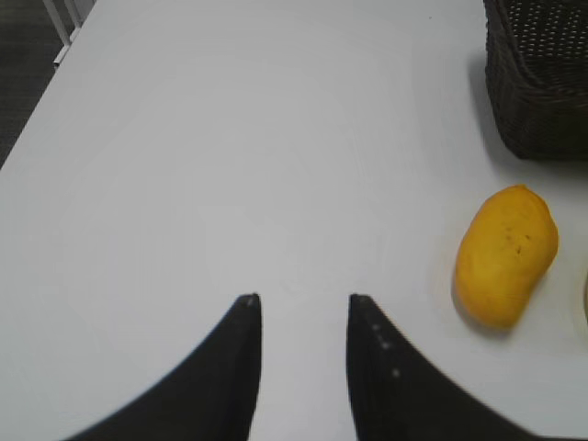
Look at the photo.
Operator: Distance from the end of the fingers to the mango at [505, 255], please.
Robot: 25.2 centimetres
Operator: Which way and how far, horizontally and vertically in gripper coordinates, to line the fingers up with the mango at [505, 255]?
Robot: right: 14.7 centimetres, down: 7.4 centimetres
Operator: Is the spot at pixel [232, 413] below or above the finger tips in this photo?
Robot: below
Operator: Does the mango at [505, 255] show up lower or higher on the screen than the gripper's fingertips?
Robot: higher
